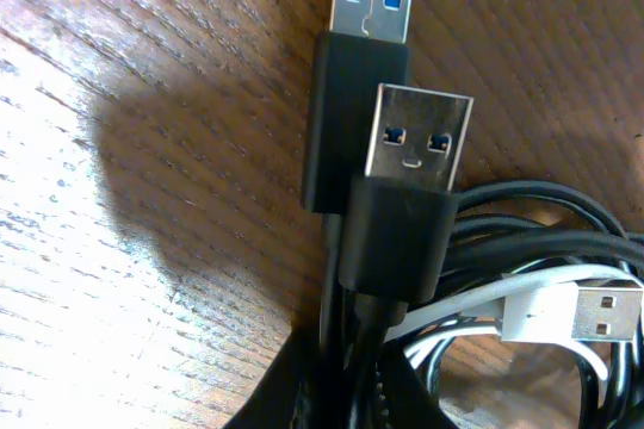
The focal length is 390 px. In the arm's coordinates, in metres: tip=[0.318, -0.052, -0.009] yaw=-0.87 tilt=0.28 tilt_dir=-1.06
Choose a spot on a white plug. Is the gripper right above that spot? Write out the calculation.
White plug: at (579, 312)
Going straight down, the gripper lands at: (338, 352)
Gap right in the image ≈ 0.034 m
Gap up in the image ≈ 0.030 m
Image right, in the arm's axes = (cos(yaw), sin(yaw)) = (cos(-0.87), sin(-0.87)) = (0.645, -0.764)
Image up, in the arm's axes = (-sin(yaw), cos(yaw)) = (0.764, 0.645)
Move = gap right · image right + gap up · image up = 0.034 · (0.645, -0.764) + 0.030 · (0.764, 0.645) = (0.045, -0.007) m
Target = tip + move = (0.318, -0.052) + (0.045, -0.007) = (0.363, -0.059) m
Length of the move = √(0.045² + (-0.007)²) = 0.046 m
Lined up (within 0.02 m)? 0.046 ≥ 0.02, so no
